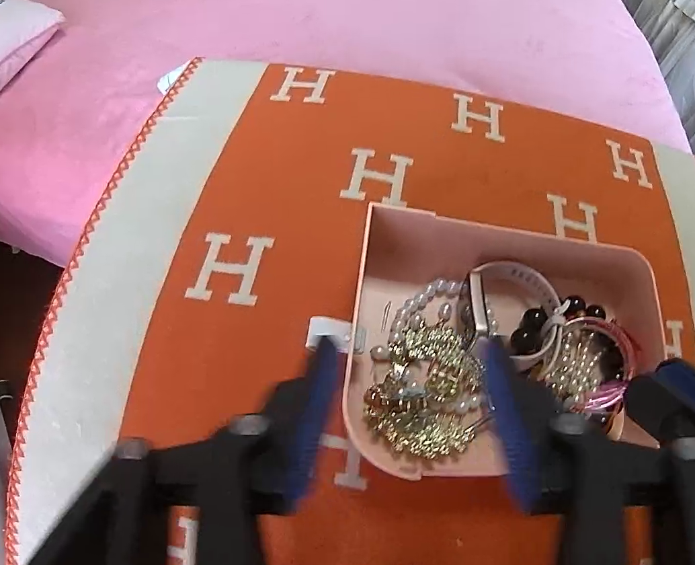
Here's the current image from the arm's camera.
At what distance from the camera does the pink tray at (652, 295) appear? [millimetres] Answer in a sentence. The camera is 196 mm from the pink tray at (652, 295).
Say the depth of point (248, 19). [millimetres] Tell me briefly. About 562 mm.
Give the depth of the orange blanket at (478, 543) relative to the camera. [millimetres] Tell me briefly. About 182 mm.
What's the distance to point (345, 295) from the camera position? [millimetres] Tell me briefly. Estimated at 242 mm.
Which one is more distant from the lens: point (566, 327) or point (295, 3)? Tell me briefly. Farther: point (295, 3)
